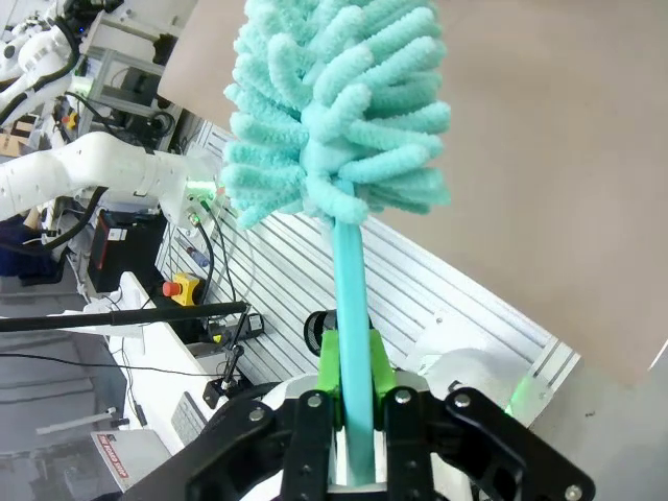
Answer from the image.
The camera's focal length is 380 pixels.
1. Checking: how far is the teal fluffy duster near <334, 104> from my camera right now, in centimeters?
10.2 centimeters.
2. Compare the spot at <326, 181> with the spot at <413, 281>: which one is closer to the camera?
The spot at <326, 181>.
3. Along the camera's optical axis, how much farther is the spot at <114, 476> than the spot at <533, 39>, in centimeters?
31.8 centimeters.
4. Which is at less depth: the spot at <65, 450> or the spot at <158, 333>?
The spot at <158, 333>.
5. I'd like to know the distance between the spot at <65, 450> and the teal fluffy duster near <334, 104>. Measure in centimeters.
323.8 centimeters.
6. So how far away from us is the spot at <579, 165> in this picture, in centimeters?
35.6 centimeters.
